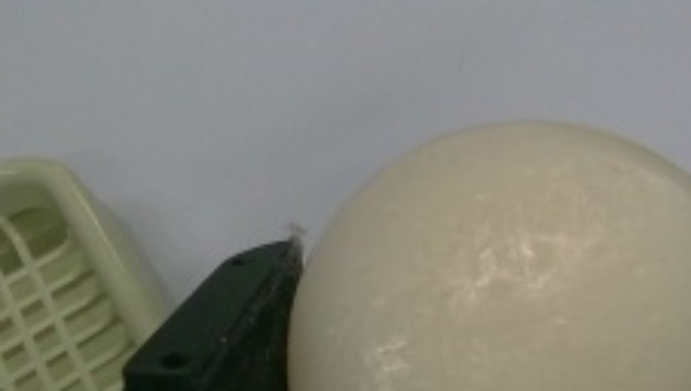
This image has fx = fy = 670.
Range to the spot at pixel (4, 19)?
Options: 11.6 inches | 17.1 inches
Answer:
11.6 inches
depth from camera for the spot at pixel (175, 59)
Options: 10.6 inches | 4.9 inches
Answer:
10.6 inches
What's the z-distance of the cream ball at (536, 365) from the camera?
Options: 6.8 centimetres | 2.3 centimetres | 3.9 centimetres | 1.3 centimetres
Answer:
6.8 centimetres
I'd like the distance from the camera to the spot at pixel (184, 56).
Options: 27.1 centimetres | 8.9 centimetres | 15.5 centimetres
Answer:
27.1 centimetres
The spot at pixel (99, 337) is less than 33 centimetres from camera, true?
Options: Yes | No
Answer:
Yes
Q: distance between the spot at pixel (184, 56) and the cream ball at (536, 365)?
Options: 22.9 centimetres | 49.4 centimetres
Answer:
22.9 centimetres
